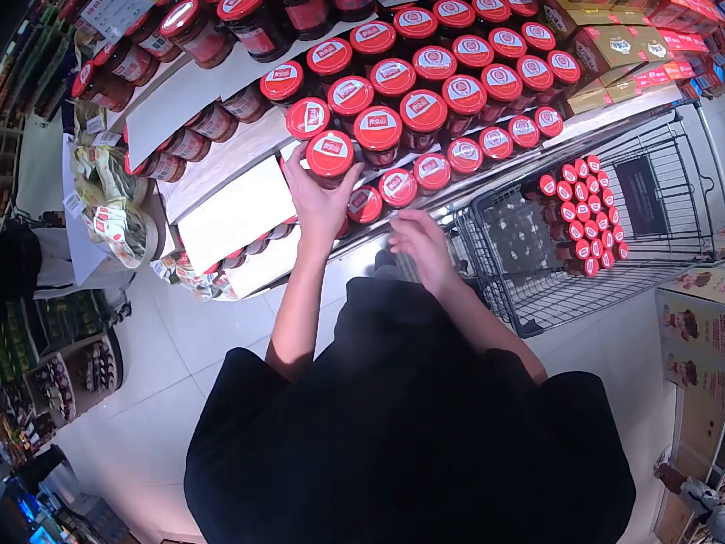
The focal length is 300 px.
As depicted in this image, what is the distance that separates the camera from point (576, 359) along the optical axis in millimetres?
1426

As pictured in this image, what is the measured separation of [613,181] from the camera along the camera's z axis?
0.727 m

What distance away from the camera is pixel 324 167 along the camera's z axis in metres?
0.389

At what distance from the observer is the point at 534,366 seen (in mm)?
369

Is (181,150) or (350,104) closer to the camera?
(350,104)

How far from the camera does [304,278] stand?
1.404 ft

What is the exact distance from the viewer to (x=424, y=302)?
1.623 ft

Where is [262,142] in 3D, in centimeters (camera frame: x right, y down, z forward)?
(-18.7, -23.1, 49.4)

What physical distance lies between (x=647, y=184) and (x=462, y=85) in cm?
78.0

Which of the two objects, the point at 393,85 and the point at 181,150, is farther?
the point at 181,150

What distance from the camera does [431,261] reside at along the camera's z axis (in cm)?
42.1

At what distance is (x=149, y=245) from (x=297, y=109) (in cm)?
38.7

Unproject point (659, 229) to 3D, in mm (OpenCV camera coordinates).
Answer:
(920, -143, 597)

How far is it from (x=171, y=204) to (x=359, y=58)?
453mm

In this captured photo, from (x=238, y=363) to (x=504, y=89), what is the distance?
0.527 meters

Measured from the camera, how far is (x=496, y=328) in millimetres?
394

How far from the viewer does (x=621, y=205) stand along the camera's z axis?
735 millimetres

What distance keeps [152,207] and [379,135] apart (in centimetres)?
50.6

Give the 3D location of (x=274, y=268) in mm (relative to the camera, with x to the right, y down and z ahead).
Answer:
(-202, -8, 673)

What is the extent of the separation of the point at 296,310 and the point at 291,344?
0.051 m

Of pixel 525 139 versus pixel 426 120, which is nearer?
pixel 426 120
